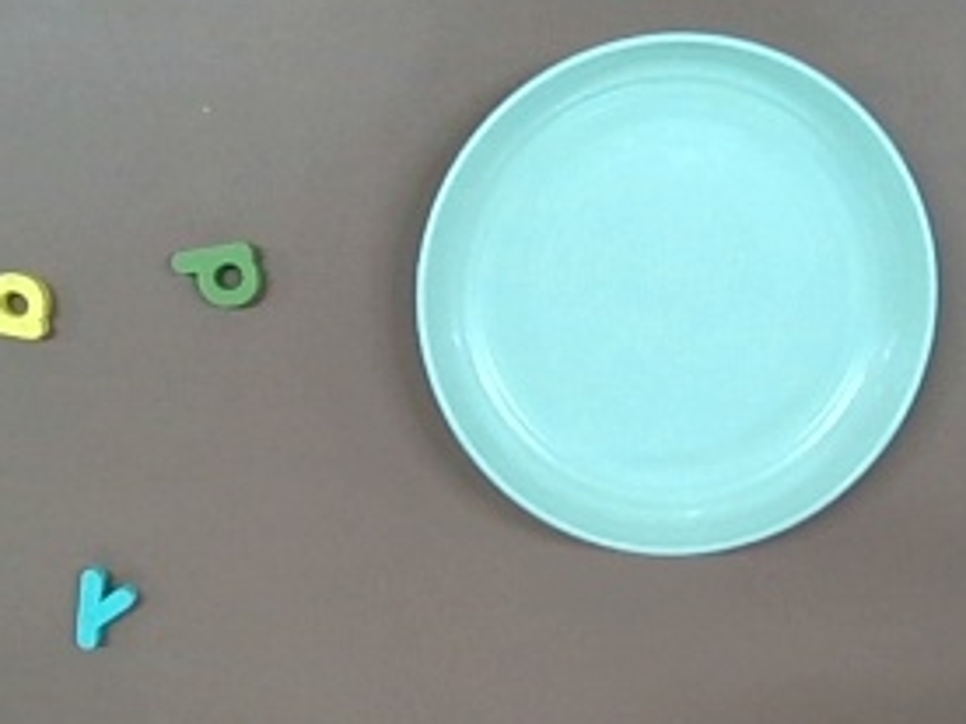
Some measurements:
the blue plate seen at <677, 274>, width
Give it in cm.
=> The real-world width of the blue plate seen at <677, 274> is close to 19.9 centimetres.
